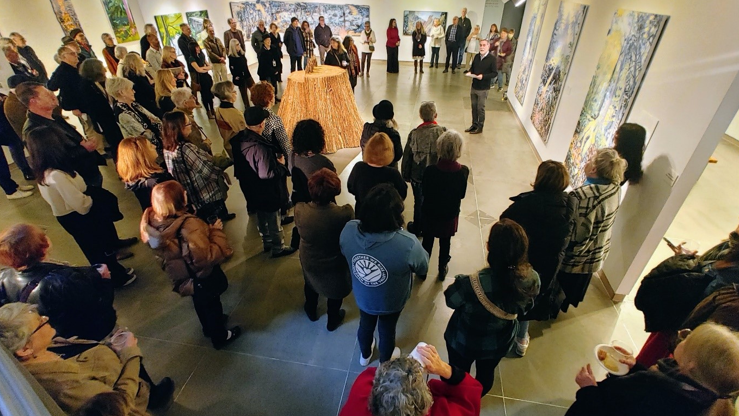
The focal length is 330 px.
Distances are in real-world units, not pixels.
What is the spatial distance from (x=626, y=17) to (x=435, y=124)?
2.18 metres

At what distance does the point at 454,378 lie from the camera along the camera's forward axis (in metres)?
1.28

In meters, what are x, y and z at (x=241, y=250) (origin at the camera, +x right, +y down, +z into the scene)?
(-1.34, 0.45, 3.54)

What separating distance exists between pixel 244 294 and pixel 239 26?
11.7 m

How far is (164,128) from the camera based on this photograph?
2613 mm

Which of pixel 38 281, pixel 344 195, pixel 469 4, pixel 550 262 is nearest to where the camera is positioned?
pixel 38 281

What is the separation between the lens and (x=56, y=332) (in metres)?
1.71

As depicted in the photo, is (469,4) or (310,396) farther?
(469,4)

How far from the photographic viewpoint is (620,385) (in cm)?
124

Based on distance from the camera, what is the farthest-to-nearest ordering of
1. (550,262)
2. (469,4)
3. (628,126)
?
(469,4) → (628,126) → (550,262)

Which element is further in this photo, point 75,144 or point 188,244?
point 75,144

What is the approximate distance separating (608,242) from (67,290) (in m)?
3.41

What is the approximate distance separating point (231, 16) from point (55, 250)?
1046 cm

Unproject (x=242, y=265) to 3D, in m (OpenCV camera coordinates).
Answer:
(-1.26, 0.57, 3.35)

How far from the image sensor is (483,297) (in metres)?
1.52

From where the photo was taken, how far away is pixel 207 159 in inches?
112

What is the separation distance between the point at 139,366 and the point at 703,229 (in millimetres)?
5626

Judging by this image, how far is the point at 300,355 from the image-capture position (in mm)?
2532

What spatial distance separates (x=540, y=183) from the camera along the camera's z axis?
1978 millimetres

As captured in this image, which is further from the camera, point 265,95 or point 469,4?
point 469,4

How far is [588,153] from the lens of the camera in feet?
11.8

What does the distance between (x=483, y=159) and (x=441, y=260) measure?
3002 mm

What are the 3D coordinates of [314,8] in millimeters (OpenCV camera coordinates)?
(-2076, -7551, 12519)
